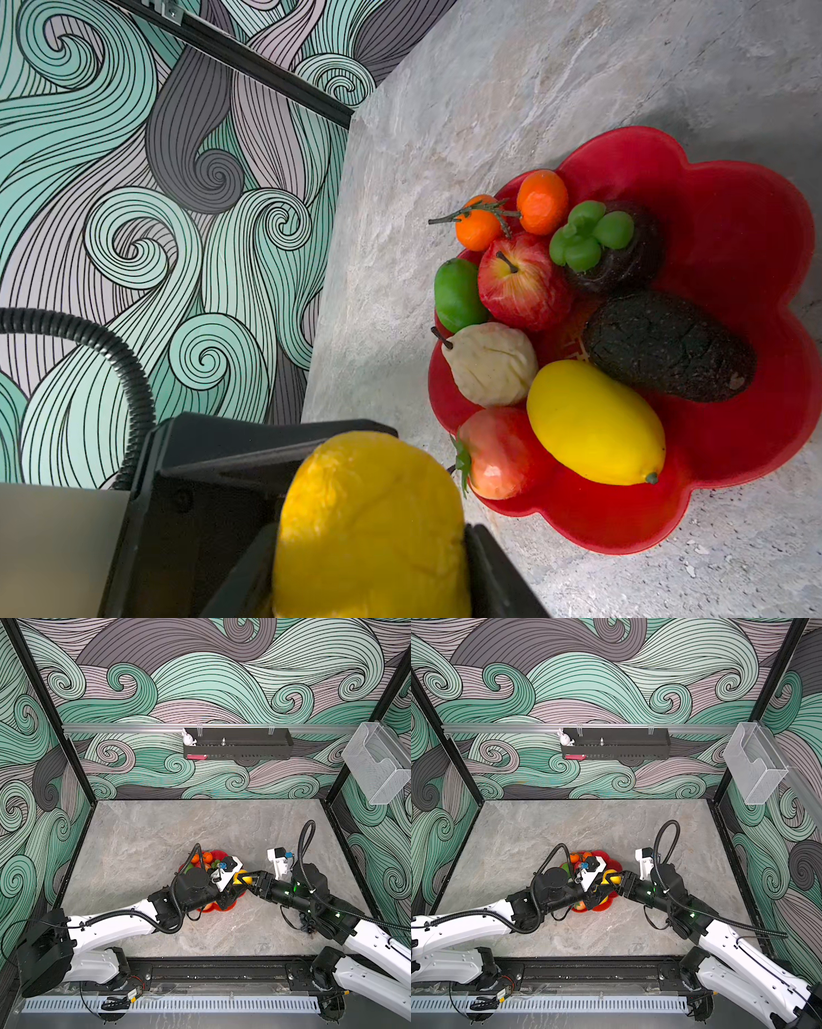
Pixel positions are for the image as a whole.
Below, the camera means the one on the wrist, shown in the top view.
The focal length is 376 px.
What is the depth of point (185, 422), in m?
0.131
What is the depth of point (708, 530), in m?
0.211
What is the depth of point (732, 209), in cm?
19.9
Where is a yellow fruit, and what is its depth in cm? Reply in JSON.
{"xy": [360, 475], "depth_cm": 8.2}
